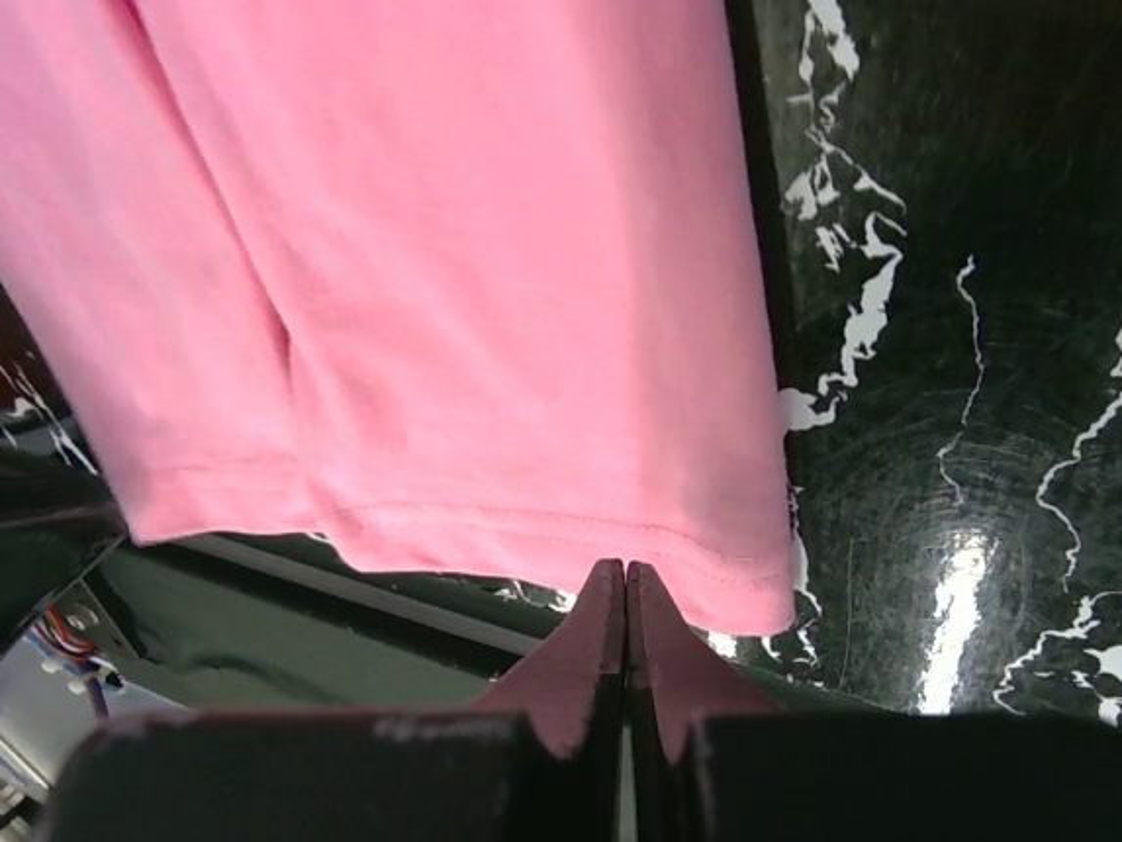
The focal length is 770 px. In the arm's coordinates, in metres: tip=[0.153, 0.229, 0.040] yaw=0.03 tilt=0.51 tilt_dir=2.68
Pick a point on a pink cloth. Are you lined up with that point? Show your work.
Pink cloth: at (388, 275)
Where the gripper would land: (666, 520)
Offset right in the picture ~ -0.063 m
Offset up in the picture ~ 0.045 m
Picture right, in the arm's axes = (cos(yaw), sin(yaw)) = (cos(0.03), sin(0.03)) = (1.000, 0.030)
Picture up, in the arm's axes = (-sin(yaw), cos(yaw)) = (-0.030, 1.000)
Move = offset right * picture right + offset up * picture up = -0.063 * (1.000, 0.030) + 0.045 * (-0.030, 1.000) = (-0.064, 0.043) m
Goal = tip + move = (0.153, 0.229) + (-0.064, 0.043) = (0.089, 0.272) m
Length of the move = sqrt((-0.064)**2 + 0.043**2) = 0.077 m
Lined up (within 0.02 m)? 0.077 >= 0.02, so no
